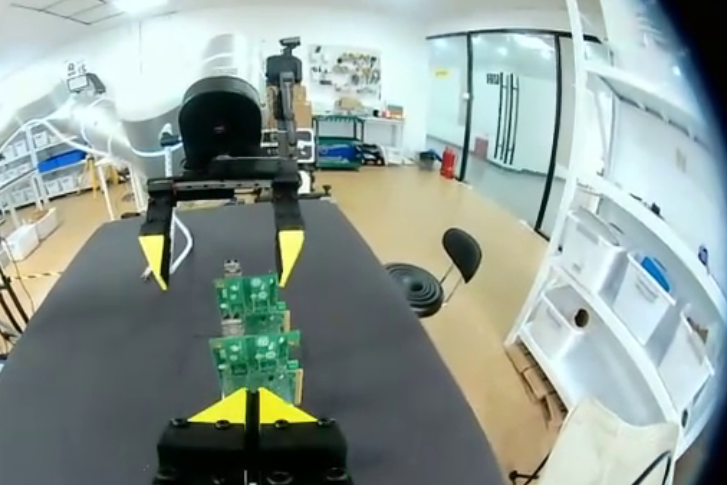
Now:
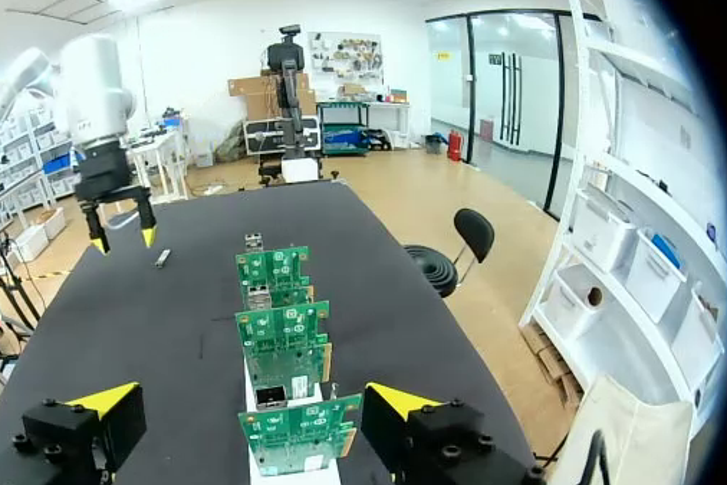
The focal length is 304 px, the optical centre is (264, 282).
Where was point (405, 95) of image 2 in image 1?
[401, 111]
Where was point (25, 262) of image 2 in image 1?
[14, 261]
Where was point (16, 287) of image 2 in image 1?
[5, 286]
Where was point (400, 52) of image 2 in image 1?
[398, 68]
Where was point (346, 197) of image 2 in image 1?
[334, 217]
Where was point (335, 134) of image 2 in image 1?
[329, 148]
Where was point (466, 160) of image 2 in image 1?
[459, 178]
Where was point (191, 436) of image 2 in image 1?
hidden
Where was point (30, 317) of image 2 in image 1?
[18, 317]
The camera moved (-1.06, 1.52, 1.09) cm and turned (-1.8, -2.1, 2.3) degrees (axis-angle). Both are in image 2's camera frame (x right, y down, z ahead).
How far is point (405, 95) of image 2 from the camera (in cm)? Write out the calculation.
Same point in image 1: (401, 111)
Lens distortion: too large to triangulate
Depth by eye ≈ 334.2 cm
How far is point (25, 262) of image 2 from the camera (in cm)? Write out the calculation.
Same point in image 1: (14, 261)
Lens distortion: too large to triangulate
Depth by eye ≈ 239.4 cm
